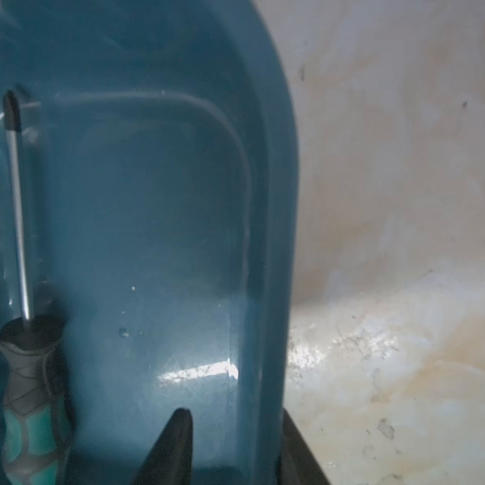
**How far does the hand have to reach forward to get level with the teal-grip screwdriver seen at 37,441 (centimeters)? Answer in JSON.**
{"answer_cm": 2.5}

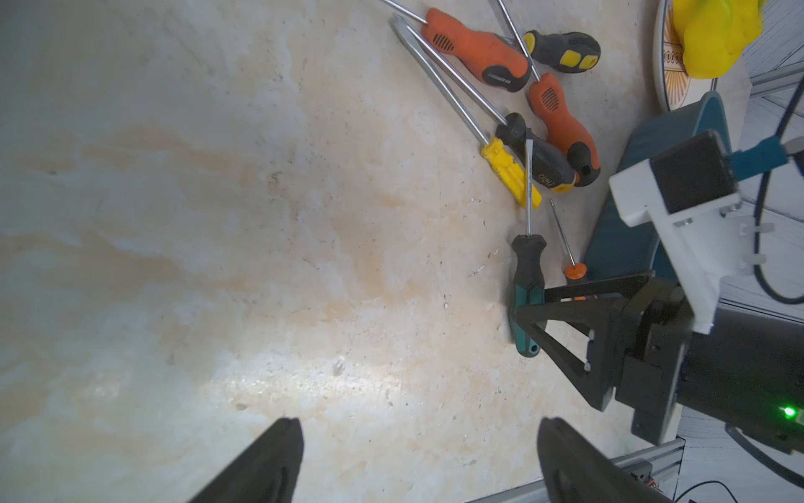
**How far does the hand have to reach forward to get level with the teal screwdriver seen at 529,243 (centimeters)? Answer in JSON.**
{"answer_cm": 14.5}

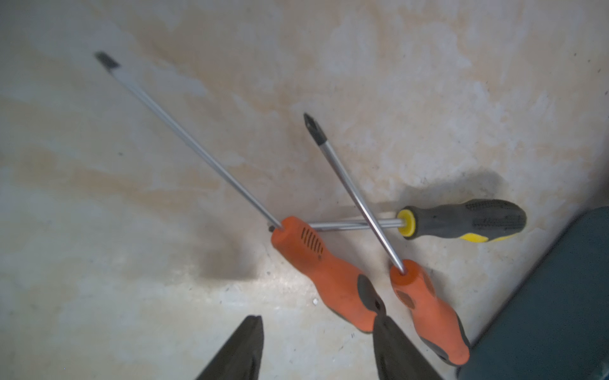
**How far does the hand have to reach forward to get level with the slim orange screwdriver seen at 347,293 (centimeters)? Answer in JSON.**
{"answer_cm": 1.0}

